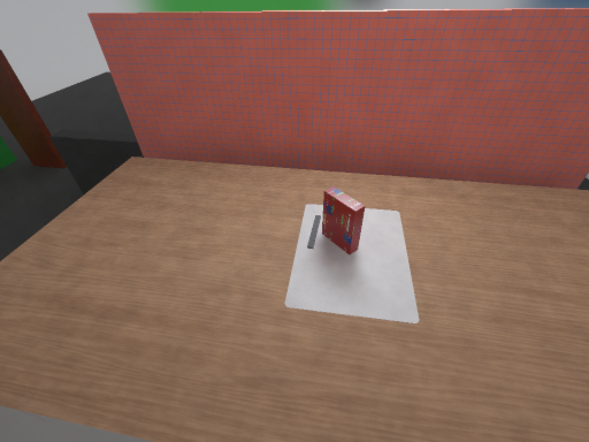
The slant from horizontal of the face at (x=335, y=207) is 90°.
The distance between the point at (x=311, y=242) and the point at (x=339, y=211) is 15 cm.
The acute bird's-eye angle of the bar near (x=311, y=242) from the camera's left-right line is 77°.
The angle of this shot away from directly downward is 50°.
